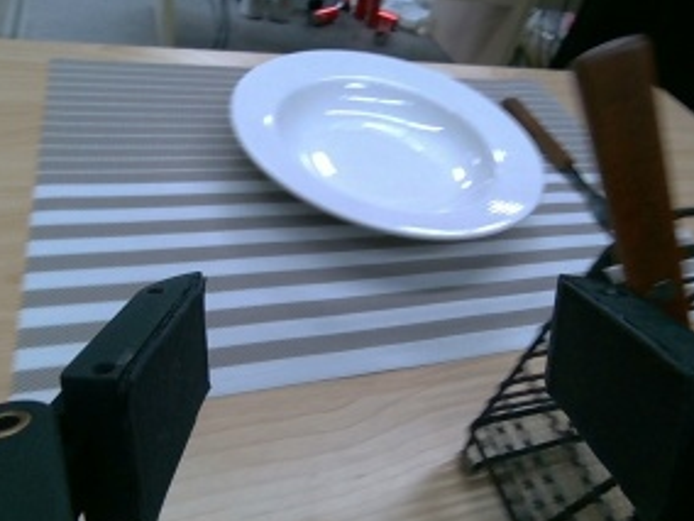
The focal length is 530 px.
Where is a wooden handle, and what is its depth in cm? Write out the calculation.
Location: (614, 67)
Edges: (607, 190), (667, 178)
Span in pixels = sqrt((667 - 607)^2 + (190 - 178)^2) = 61 px
Actual span: about 1.4 cm
Distance = focal length * actual span / span in pixels = 530 * 1.4 / 61 = 12.2 cm
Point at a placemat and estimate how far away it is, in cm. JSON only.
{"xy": [340, 299], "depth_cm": 28.8}
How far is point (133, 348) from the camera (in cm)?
7.3
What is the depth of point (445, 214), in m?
0.31
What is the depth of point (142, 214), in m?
0.30
